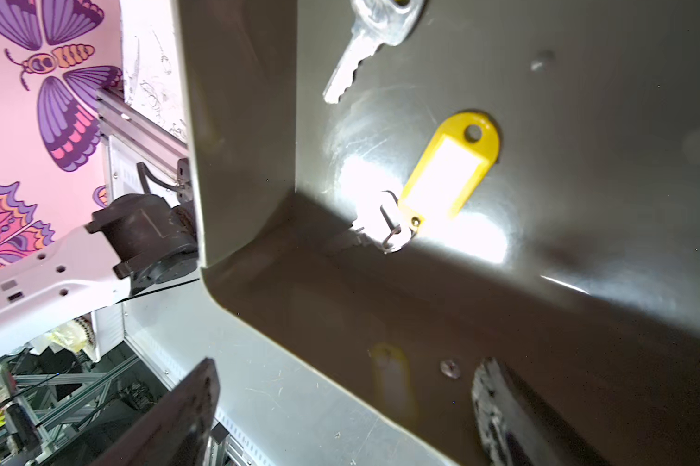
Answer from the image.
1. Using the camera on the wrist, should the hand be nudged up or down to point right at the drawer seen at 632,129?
up
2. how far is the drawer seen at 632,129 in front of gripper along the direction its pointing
2.6 cm
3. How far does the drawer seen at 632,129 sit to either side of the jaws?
right by 8.0 cm
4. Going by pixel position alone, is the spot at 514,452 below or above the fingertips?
below
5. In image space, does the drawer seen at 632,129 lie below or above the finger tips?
above
